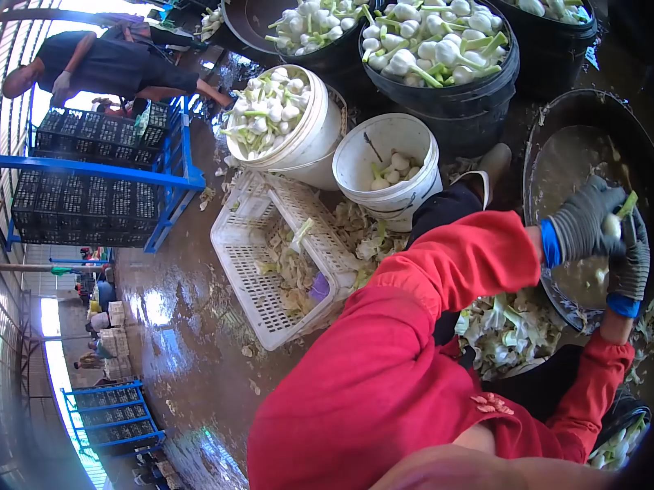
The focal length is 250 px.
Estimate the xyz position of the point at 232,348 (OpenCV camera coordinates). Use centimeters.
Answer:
(-55.8, 63.1, 135.2)

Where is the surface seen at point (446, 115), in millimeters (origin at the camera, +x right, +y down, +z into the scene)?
(260, -271, 441)

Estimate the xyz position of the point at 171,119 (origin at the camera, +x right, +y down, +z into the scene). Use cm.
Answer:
(-157.5, -130.3, 198.9)

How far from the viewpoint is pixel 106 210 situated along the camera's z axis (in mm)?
1420

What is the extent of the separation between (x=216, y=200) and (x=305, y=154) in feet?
3.502

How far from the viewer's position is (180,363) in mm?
1945

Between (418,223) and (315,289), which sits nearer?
(418,223)

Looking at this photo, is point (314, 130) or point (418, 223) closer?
point (418, 223)

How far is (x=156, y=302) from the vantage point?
2.362 metres

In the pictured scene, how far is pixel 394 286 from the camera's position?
26.0cm

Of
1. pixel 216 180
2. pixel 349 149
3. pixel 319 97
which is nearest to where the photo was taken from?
pixel 319 97

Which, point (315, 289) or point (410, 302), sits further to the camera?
point (315, 289)

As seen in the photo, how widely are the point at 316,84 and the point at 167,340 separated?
2750mm

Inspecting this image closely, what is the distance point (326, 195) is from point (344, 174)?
34.8cm

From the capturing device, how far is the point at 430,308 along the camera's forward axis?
0.831ft

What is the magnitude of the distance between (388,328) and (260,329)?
0.676 metres

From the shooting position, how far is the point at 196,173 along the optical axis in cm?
153.1

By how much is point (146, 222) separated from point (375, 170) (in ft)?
6.621

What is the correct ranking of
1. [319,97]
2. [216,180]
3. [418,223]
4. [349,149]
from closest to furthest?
[418,223]
[319,97]
[349,149]
[216,180]

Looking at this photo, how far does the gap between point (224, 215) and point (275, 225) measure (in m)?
0.277

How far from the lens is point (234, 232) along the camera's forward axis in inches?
39.60

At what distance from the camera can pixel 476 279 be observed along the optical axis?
0.250 m

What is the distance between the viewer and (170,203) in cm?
168.9
